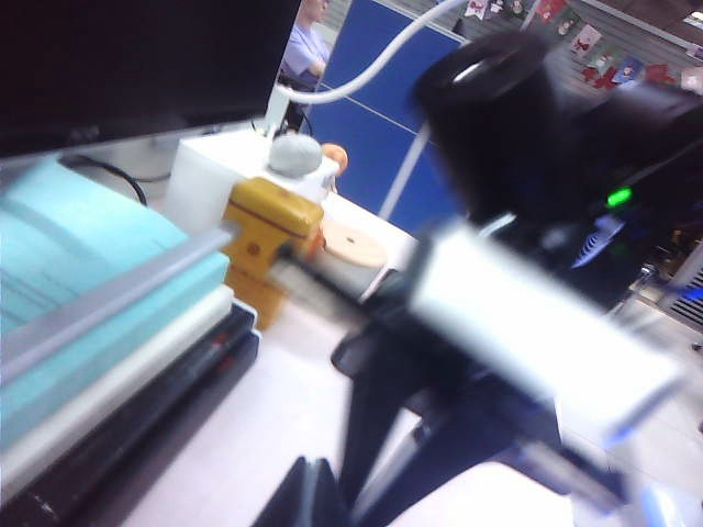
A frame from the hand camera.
estimated depth of the surface at (488, 488): 45.3 cm.
the surface at (433, 27) vs the surface at (444, 426) nearer: The surface at (444, 426).
camera-to-surface at (57, 479) distance: 25.2 cm.
more remote of the surface at (297, 232) and the surface at (655, 154): The surface at (297, 232).
the surface at (180, 82) camera depth: 34.2 cm.
spatial distance the surface at (488, 488) to the surface at (655, 154): 34.7 cm.
